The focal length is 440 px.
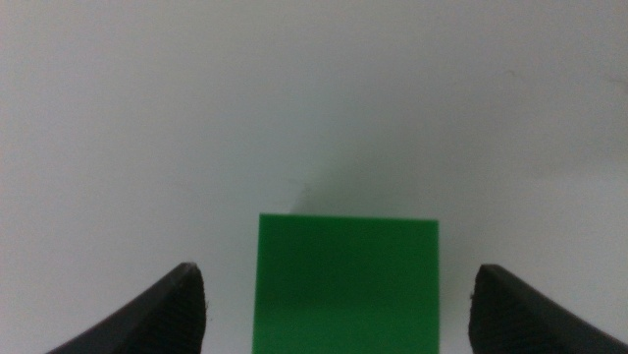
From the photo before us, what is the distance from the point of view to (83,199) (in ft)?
0.566

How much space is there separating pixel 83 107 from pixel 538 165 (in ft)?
0.571

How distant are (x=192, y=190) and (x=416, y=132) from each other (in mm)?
88

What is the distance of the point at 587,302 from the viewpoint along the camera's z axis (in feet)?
0.509

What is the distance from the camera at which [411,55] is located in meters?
0.170

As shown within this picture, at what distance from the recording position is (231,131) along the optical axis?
0.171 meters

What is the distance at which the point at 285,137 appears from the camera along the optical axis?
0.556ft

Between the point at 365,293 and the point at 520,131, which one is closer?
the point at 365,293

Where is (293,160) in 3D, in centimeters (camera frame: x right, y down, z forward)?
(-0.5, -0.7, 16.8)

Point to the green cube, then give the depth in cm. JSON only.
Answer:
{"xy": [346, 283], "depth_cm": 13.4}

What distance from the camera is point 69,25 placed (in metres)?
0.180

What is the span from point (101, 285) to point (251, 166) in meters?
0.073

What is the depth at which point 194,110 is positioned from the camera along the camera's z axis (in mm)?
173

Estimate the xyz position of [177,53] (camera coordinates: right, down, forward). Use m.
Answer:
(-0.052, -0.050, 0.176)

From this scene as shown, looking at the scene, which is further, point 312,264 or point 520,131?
point 520,131

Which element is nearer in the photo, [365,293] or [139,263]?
[365,293]

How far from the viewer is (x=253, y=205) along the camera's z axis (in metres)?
0.168

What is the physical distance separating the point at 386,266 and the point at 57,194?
0.129m
